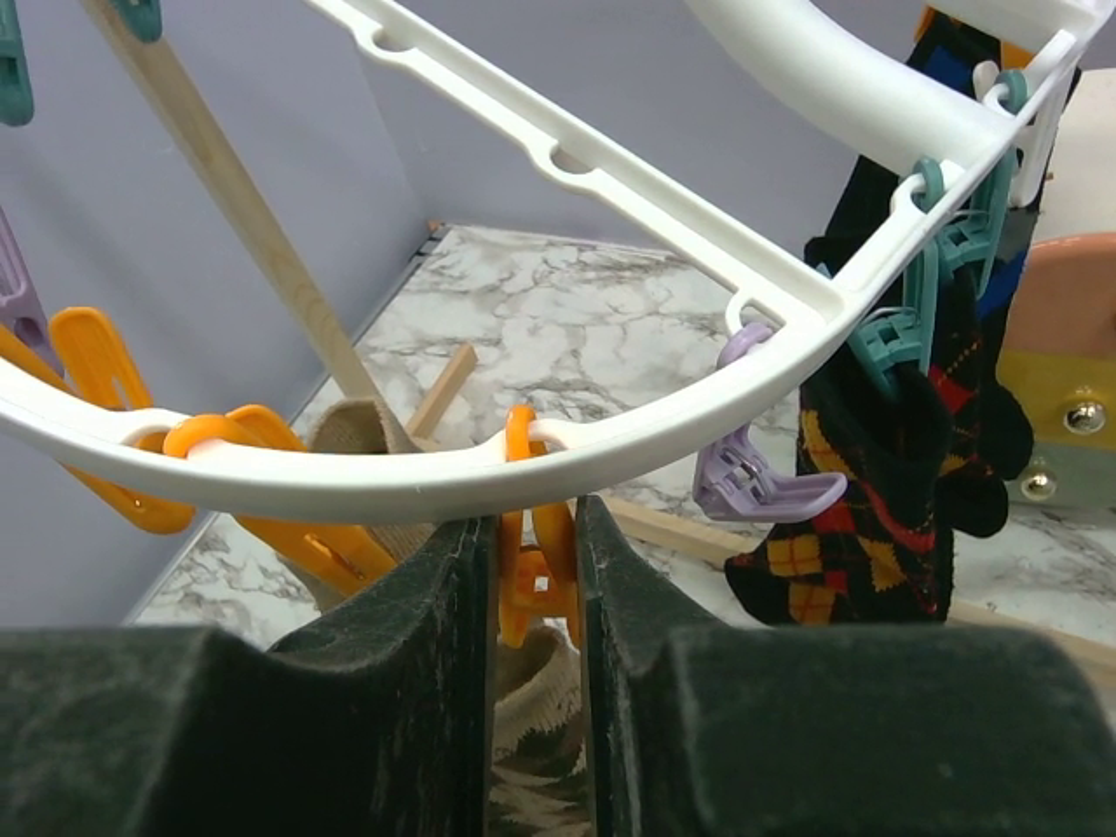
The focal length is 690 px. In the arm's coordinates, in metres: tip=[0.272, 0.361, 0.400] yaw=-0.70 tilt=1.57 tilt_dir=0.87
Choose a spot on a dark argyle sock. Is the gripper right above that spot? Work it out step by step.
Dark argyle sock: pixel (862, 562)
Going straight down, the gripper lands at: (536, 513)
Error right in the picture ≈ 0.110 m
Error up in the picture ≈ 0.071 m, ignoring height (the point only appears below the landing spot because of the viewpoint)
Picture right, in the arm's axes = (cos(yaw), sin(yaw)) = (cos(-0.70), sin(-0.70)) = (0.765, -0.644)
Picture up, in the arm's axes = (-sin(yaw), cos(yaw)) = (0.644, 0.765)
Move = error right × picture right + error up × picture up = 0.110 × (0.765, -0.644) + 0.071 × (0.644, 0.765) = (0.130, -0.017) m
Target = tip + move = (0.272, 0.361) + (0.130, -0.017) = (0.402, 0.344) m
Length of the move = √(0.130² + (-0.017)²) = 0.131 m
Lined up (within 0.02 m)? 0.131 ≥ 0.02, so no
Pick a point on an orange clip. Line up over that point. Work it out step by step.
Orange clip: pixel (536, 574)
Going straight down, the gripper lands at: (536, 513)
Error right in the picture ≈ -0.001 m
Error up in the picture ≈ -0.013 m
Picture right, in the arm's axes = (cos(yaw), sin(yaw)) = (cos(-0.70), sin(-0.70)) = (0.765, -0.644)
Picture up, in the arm's axes = (-sin(yaw), cos(yaw)) = (0.644, 0.765)
Move = error right × picture right + error up × picture up = -0.001 × (0.765, -0.644) + (-0.013) × (0.644, 0.765) = (-0.009, -0.009) m
Target = tip + move = (0.272, 0.361) + (-0.009, -0.009) = (0.263, 0.352) m
Length of the move = √((-0.009)² + (-0.009)²) = 0.013 m
Lined up before moving (within 0.02 m)? 0.013 < 0.02, so yes
